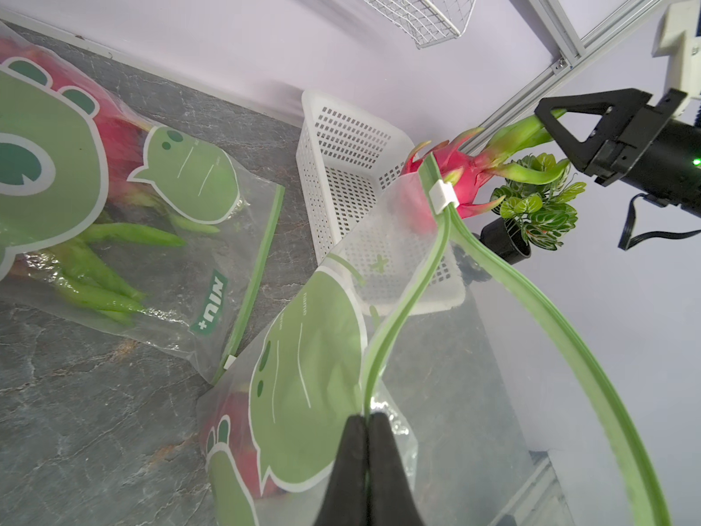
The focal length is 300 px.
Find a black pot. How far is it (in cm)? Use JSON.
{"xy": [501, 237], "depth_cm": 56.3}
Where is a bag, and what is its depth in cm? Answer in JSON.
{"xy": [99, 218], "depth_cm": 25.1}
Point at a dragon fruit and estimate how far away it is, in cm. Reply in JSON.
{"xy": [492, 159], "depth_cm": 33.3}
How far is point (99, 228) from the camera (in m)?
0.249
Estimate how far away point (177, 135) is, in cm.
31.6
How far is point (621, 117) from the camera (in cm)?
25.2
